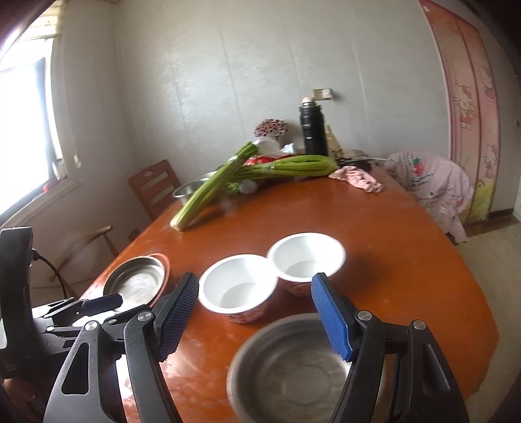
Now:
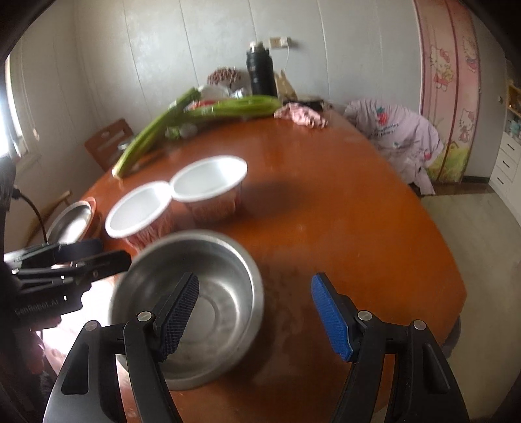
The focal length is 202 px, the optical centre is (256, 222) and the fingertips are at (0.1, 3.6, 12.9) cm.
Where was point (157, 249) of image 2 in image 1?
[275, 330]
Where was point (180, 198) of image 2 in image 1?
[287, 277]
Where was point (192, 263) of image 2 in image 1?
[305, 339]
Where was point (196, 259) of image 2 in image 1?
[308, 335]
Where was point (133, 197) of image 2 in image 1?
[220, 266]
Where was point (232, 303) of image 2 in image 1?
[343, 370]
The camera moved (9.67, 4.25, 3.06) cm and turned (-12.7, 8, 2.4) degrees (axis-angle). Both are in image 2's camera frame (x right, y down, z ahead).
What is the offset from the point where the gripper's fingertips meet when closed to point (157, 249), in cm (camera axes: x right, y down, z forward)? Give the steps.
Match in image 1: (275, 330)
Lens distortion: too large to triangulate
Depth by eye ~ 18.6 cm
Right of the camera ~ -10.2 cm
Down from the camera ~ 2.7 cm
From the fingertips = (right, down, depth) - fingertips = (-10.2, 2.7, 18.6) - (0.1, 3.6, 12.9) = (-10.3, -0.9, 5.7) cm
Would the fingertips close on that exact spot? no
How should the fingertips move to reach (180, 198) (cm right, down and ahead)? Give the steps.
Match in image 1: (287, 277)
Lens distortion: too large to triangulate
Depth by eye ~ 22.7 cm
Right of the camera ~ -9.1 cm
Down from the camera ~ -2.9 cm
From the fingertips = (right, down, depth) - fingertips = (-9.1, -2.9, 22.7) - (0.1, 3.6, 12.9) = (-9.2, -6.5, 9.8) cm
Would the fingertips close on that exact spot? no
